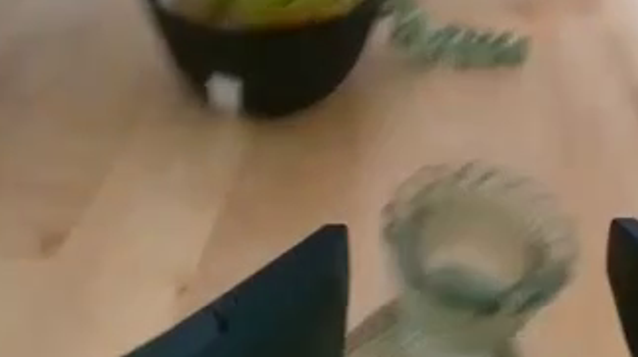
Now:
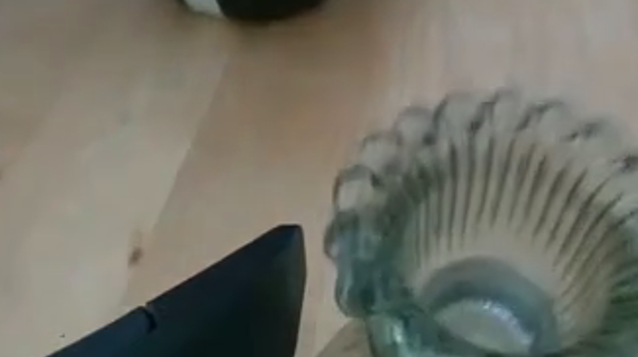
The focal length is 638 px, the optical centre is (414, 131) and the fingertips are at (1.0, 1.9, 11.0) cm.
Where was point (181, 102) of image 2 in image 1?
[209, 177]
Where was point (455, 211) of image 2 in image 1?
[445, 234]
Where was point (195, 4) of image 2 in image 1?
[218, 103]
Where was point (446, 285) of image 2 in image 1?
[439, 280]
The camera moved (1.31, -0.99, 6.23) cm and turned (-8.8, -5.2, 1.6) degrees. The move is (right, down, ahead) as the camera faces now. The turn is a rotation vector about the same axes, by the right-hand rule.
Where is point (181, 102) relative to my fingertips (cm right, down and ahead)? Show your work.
Match in image 1: (209, 177)
Lens distortion: small
Corrected for the turn = (209, 177) rotated by (8.8, 5.2, -1.6) degrees = (271, 84)
Disparity in x = 271 - 181 = 90 px
Pixels from centre = 271 - 414 = -143 px
Depth = (focal length * move right - pixels from centre * move ahead) / disparity = (638 * 1.31 - (-143) * 6.23) / 90 = (835.78 - (-890.89)) / 90 = 1726.67 / 90 = 19.2 cm
Right of the camera = (x - centre x) * depth / focal length = (181 - 414) * 19.2 / 638 = -7.0 cm
Down from the camera = (y - centre y) * depth / focal length = (102 - 131) * 19.2 / 638 = -0.9 cm
From the fingertips = (right, down, depth) - fingertips = (-7.0, -0.9, 19.2) - (1.0, 1.9, 11.0) = (-8.0, -2.8, 8.2) cm
Would the fingertips close on that exact spot? no
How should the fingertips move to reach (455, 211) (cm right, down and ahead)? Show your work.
Match in image 1: (445, 234)
Lens distortion: small
Corrected for the turn = (445, 234) rotated by (8.8, 5.2, -1.6) degrees = (504, 134)
Disparity in y = 134 - 211 = -77 px
Pixels from centre = 134 - 131 = 3 px
Depth = (focal length * move down - pixels from centre * move ahead) / disparity = (638 * (-0.99) - 3 * 6.23) / (-77) = (-631.62 - 18.69) / (-77) = -650.31 / (-77) = 8.4 cm
Right of the camera = (x - centre x) * depth / focal length = (455 - 414) * 8.4 / 638 = 0.5 cm
Down from the camera = (y - centre y) * depth / focal length = (211 - 131) * 8.4 / 638 = 1.1 cm
From the fingertips = (right, down, depth) - fingertips = (0.5, 1.1, 8.4) - (1.0, 1.9, 11.0) = (-0.5, -0.8, -2.6) cm
Would the fingertips close on that exact spot? maybe
